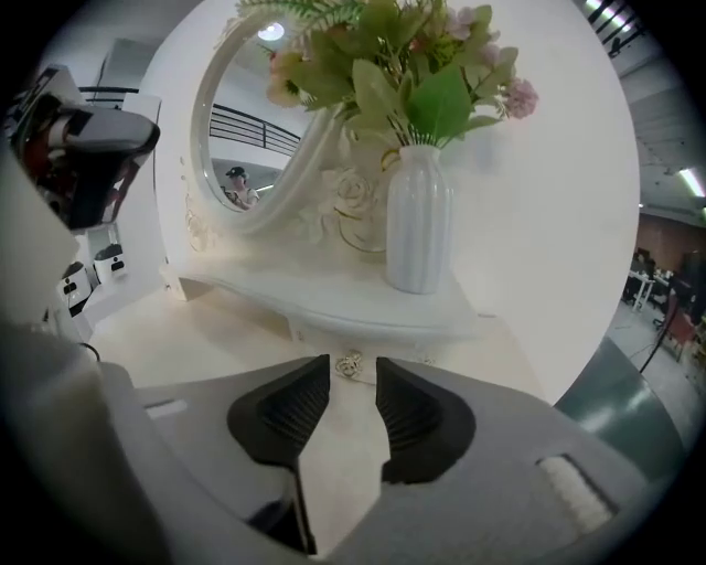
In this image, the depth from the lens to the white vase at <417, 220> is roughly 4.8 in.
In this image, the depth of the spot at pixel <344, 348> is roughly 5.7 in.
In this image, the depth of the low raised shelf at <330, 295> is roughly 6.1 in.
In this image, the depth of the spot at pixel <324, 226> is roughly 9.5 in.
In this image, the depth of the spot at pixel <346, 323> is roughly 4.6 in.
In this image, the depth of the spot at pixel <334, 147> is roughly 7.4 in.
